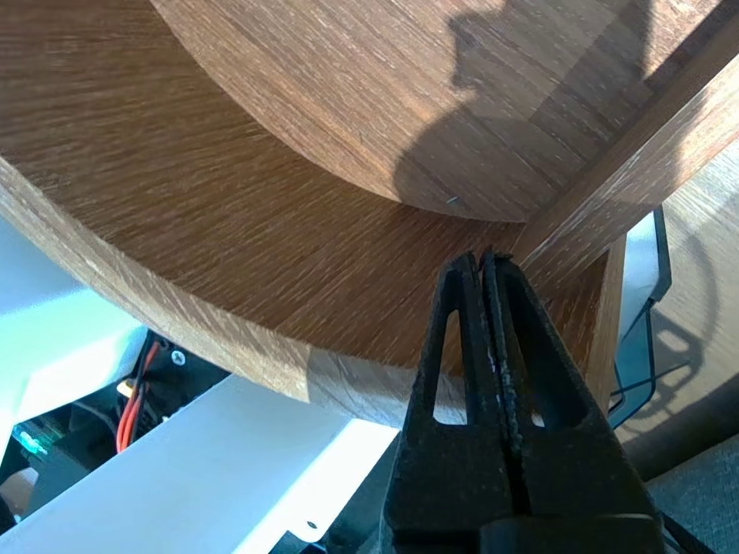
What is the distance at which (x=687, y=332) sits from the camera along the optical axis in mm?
620

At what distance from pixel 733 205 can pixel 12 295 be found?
0.66 meters

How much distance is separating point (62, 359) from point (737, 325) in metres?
0.69

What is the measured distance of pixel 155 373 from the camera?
323 millimetres

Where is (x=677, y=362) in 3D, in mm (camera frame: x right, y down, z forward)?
(415, 115, 640)

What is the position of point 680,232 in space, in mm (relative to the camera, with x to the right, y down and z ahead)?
(383, -55, 584)

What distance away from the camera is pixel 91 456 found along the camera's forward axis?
358 mm

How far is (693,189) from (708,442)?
14.20 inches

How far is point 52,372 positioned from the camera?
0.740 feet

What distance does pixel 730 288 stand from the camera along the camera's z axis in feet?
1.89

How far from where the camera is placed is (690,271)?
0.59 m

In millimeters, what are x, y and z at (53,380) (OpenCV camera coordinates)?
(-138, 46, 234)

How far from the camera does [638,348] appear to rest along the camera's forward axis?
44.6 cm

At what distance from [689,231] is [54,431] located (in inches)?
26.12

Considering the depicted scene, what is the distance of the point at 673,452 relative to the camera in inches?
26.93

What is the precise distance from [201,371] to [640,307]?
360 mm

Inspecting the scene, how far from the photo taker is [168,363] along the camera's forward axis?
1.044 feet
